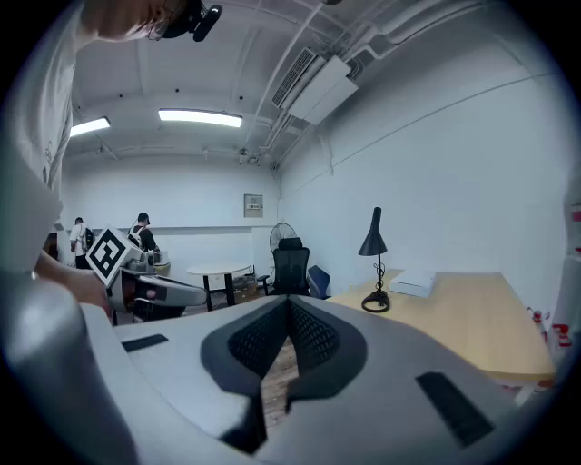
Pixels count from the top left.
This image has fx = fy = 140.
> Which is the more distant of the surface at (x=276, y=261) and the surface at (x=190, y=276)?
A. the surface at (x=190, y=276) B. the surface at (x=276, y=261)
A
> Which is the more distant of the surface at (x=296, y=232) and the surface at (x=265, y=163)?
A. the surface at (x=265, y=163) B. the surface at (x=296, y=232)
A
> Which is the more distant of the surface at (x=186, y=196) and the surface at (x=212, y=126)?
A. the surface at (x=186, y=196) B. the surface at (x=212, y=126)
A
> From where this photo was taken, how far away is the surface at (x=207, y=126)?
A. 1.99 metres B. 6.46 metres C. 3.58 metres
A
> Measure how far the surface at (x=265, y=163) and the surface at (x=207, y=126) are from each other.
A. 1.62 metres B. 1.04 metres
A
